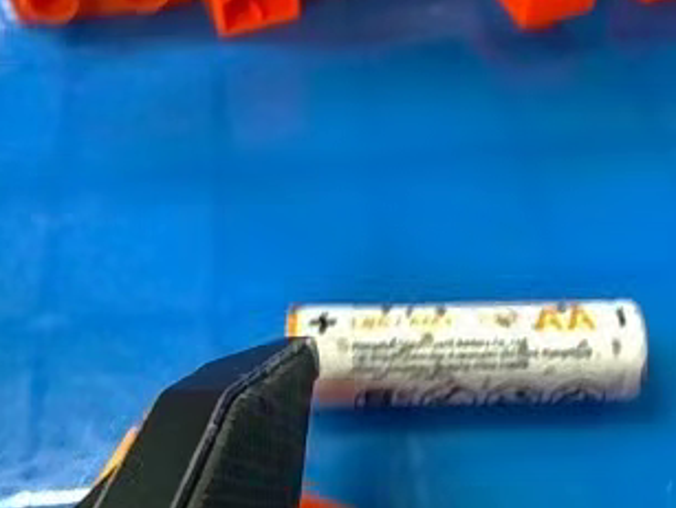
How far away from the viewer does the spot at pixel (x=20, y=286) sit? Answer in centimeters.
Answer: 13.6 cm
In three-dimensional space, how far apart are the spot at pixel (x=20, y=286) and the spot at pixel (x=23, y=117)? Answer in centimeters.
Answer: 3.5 cm
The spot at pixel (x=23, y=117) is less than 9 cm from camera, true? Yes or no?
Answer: No
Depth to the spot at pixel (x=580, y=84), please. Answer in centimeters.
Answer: 16.1 cm
